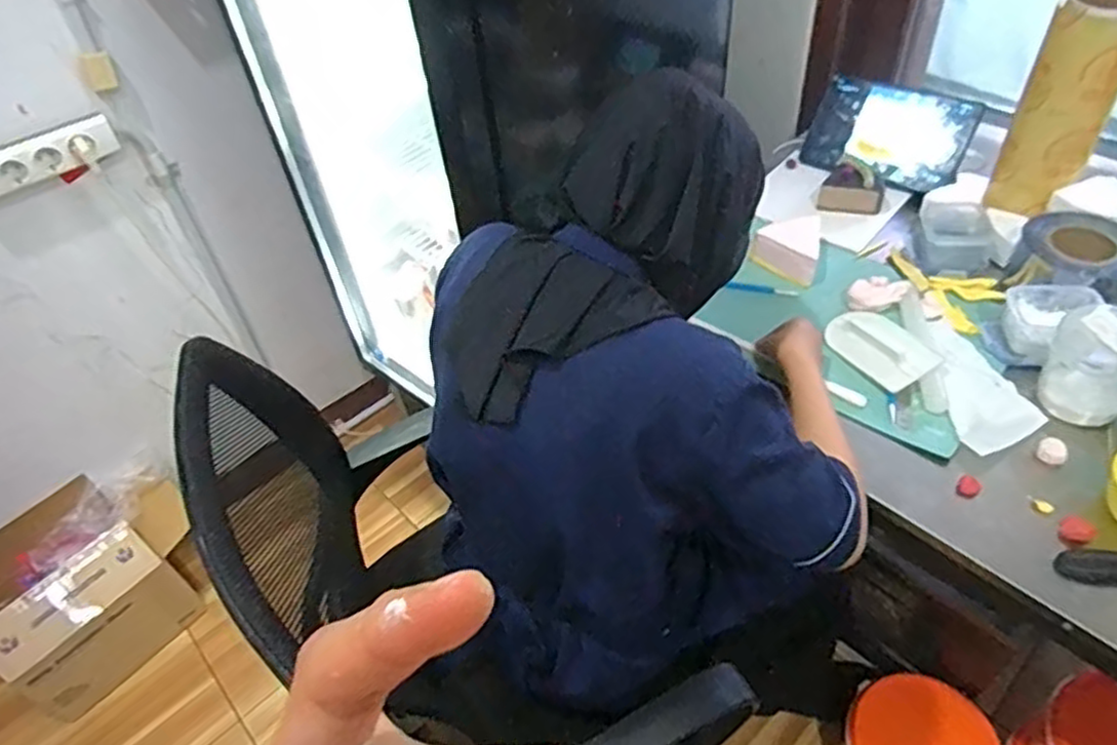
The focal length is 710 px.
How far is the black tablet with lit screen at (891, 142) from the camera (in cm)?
114.7
